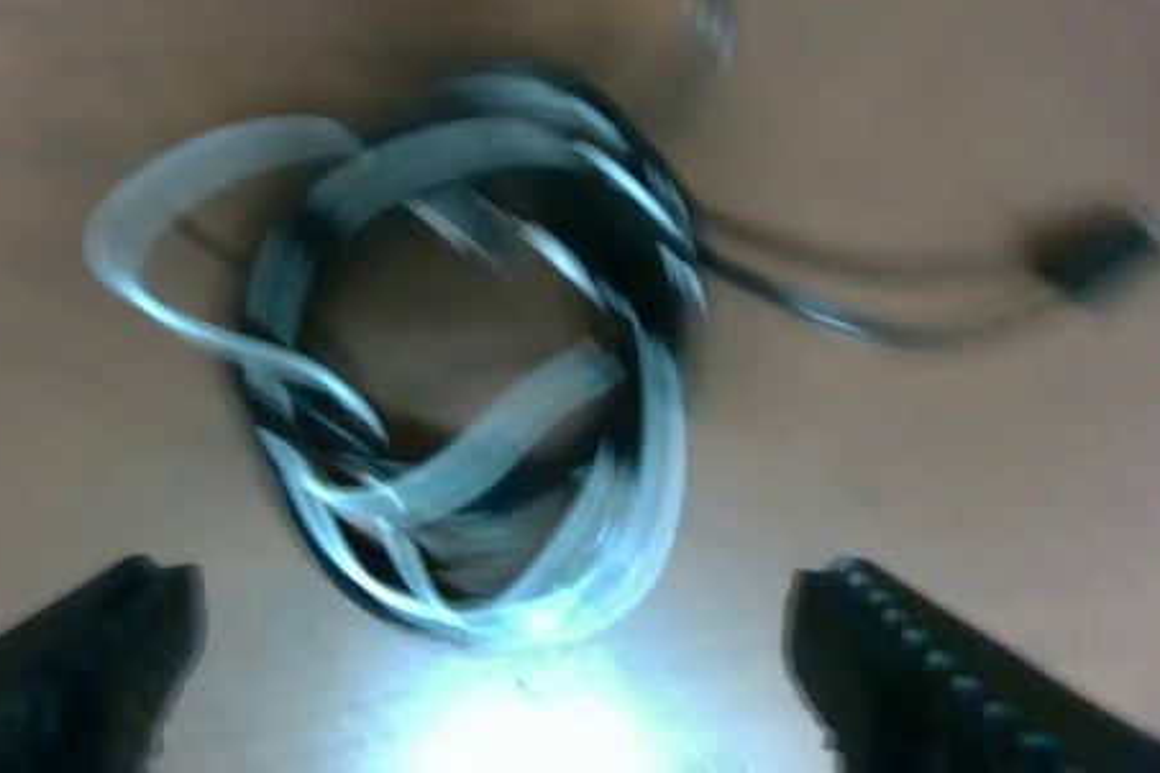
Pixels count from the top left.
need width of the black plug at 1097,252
It's about 2.3 cm across.
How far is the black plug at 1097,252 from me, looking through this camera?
21.1 cm or so.
